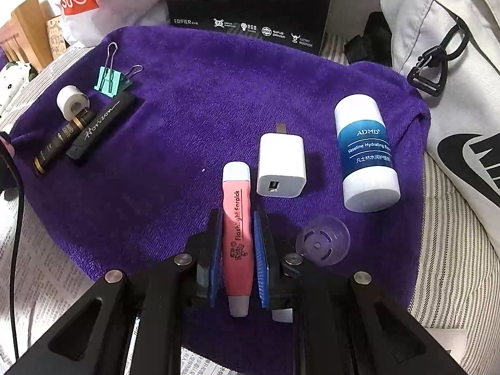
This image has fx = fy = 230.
(1) Suppose a haze effect is added that grows stronger toward the bottom of the picture; which of the white charger or the pink flashlight earpick looks hazier?
A. the pink flashlight earpick B. the white charger
Solution: A.
(2) If this picture were rotated 90 degrees counterclockwise, which of the white charger or the pink flashlight earpick would be further left?
A. the white charger B. the pink flashlight earpick
Solution: A.
